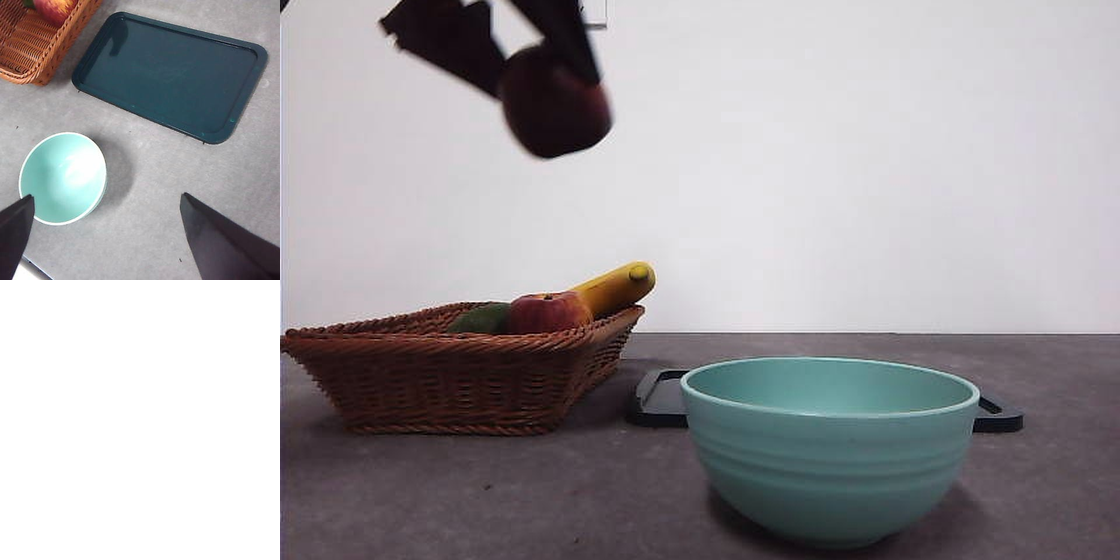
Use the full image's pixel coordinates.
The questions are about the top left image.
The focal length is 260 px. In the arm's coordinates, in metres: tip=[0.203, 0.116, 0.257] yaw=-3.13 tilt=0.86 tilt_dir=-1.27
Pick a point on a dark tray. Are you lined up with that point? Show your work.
Dark tray: pixel (170, 75)
Where the gripper would land if it went straight down: (166, 241)
Offset right in the picture ≈ 0.028 m
Offset up in the picture ≈ 0.235 m
Picture right, in the arm's axes = (cos(yaw), sin(yaw)) = (cos(-3.13), sin(-3.13)) = (-1.000, -0.012)
Picture up, in the arm's axes = (-sin(yaw), cos(yaw)) = (0.012, -1.000)
Move = offset right · picture right + offset up · picture up = 0.028 · (-1.000, -0.012) + 0.235 · (0.012, -1.000) = (-0.025, -0.235) m
Goal = tip + move = (0.203, 0.116) + (-0.025, -0.235) = (0.178, -0.119) m
Distance to move = √((-0.025)² + (-0.235)²) = 0.236 m
Lined up (within 0.02 m)? 0.236 ≥ 0.02, so no
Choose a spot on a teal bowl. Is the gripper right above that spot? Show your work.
Teal bowl: pixel (63, 178)
Where the gripper would land if it went straight down: (166, 241)
Offset right in the picture ≈ -0.142 m
Offset up in the picture ≈ 0.089 m
Picture right, in the arm's axes = (cos(yaw), sin(yaw)) = (cos(-3.13), sin(-3.13)) = (-1.000, -0.012)
Picture up, in the arm's axes = (-sin(yaw), cos(yaw)) = (0.012, -1.000)
Move = offset right · picture right + offset up · picture up = -0.142 · (-1.000, -0.012) + 0.089 · (0.012, -1.000) = (0.143, -0.087) m
Goal = tip + move = (0.203, 0.116) + (0.143, -0.087) = (0.346, 0.029) m
Distance to move = √(0.143² + (-0.087)²) = 0.167 m
Lined up (within 0.02 m)? 0.167 ≥ 0.02, so no
